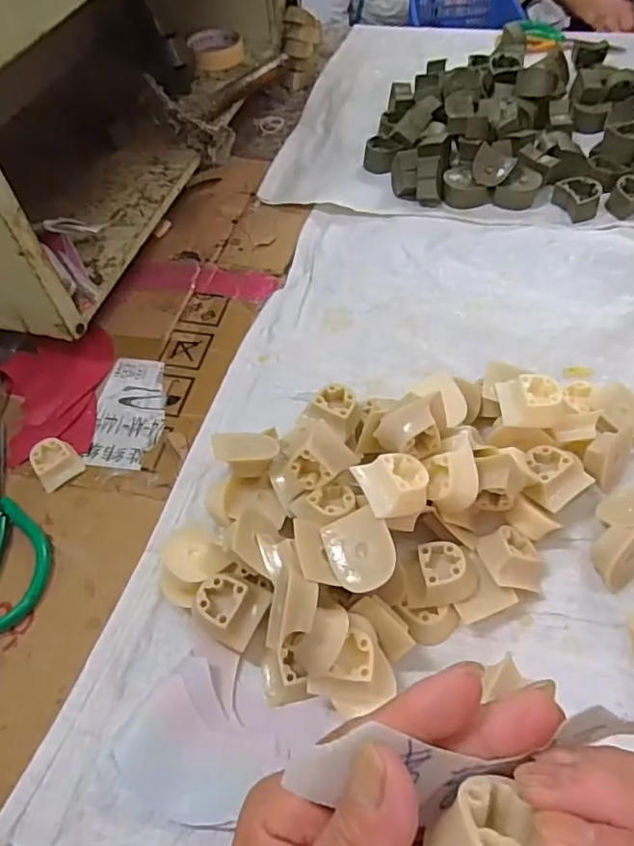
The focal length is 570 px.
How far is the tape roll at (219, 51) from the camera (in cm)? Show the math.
Opposite edges: (186, 44), (243, 44)
True size ≈ 8.4 cm
Size in pixels = 243 - 186 = 57 px
Distance = focal length * true size / size in pixels = 570 * 8.4 / 57 = 84.0 cm
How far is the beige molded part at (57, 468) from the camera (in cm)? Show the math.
Opposite edges: (40, 441), (68, 482)
True size ≈ 4.3 cm
Size in pixels = sqrt((68 - 40)^2 + (482 - 441)^2) = 50 px
Distance = focal length * true size / size in pixels = 570 * 4.3 / 50 = 49.0 cm
